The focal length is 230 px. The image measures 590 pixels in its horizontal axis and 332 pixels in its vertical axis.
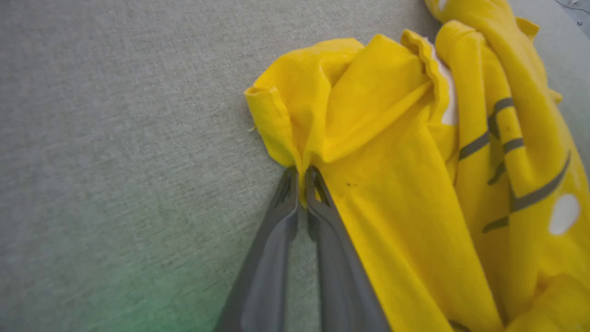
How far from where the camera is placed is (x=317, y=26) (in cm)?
13.8

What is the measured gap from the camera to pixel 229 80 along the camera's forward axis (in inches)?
4.50

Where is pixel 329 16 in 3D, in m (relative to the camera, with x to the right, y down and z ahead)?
(0.023, -0.090, 0.143)

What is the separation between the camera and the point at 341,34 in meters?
0.14

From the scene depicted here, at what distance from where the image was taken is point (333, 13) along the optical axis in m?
0.14

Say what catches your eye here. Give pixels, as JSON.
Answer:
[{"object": "garment", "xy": [392, 162]}]

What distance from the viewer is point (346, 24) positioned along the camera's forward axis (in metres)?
0.14

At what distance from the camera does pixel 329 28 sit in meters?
0.14

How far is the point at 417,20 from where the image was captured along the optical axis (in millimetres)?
164

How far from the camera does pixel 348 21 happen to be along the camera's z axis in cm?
14.6

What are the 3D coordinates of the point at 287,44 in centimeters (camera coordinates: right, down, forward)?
(-0.3, -6.5, 13.0)
